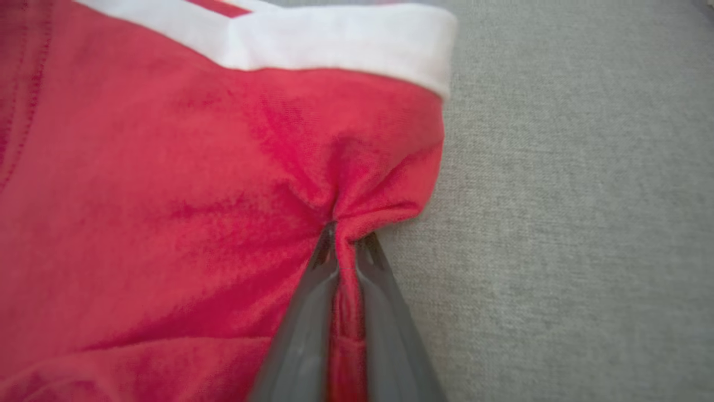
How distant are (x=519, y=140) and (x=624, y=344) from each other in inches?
2.98

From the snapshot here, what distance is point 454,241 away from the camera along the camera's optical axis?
92 mm

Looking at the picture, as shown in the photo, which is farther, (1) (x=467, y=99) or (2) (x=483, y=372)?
(1) (x=467, y=99)

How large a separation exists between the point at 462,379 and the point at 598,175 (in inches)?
3.52

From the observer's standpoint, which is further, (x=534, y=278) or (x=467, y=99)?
(x=467, y=99)

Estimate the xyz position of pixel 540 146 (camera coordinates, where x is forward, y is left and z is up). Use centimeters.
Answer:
(10.8, -7.3, 2.2)

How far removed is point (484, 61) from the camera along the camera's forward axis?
136mm

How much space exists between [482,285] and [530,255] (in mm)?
20

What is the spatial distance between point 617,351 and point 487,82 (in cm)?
11.3

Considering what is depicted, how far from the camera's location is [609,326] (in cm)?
7.8

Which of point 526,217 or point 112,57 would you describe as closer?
point 526,217

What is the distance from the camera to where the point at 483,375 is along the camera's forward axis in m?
0.076

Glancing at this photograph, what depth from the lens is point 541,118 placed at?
0.378ft

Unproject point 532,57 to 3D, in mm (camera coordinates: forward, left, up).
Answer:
(137, -90, 74)

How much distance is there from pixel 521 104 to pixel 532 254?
0.069 metres

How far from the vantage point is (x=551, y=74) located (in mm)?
129

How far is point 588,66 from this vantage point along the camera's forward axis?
132 mm

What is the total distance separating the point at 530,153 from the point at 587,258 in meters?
0.043

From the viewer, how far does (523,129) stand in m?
0.113

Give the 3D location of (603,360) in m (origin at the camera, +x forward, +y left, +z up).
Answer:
(0.075, -0.071, -0.045)

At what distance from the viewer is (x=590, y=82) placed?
12.5 centimetres
